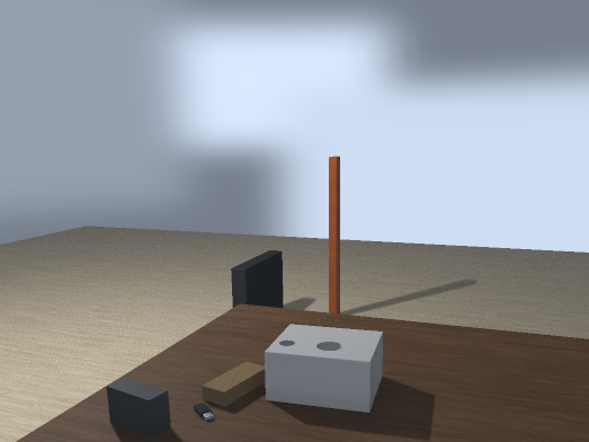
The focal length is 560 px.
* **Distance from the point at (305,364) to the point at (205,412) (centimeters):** 16.1cm
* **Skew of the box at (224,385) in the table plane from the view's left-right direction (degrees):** 56°
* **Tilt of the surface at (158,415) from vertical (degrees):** 0°
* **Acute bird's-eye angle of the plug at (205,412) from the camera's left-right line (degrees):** 59°
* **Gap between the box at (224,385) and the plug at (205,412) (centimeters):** 1.6cm
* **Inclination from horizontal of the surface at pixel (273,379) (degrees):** 90°
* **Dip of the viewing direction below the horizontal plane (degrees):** 8°
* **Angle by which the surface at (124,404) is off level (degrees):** 90°
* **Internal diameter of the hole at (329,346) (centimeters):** 4.0cm
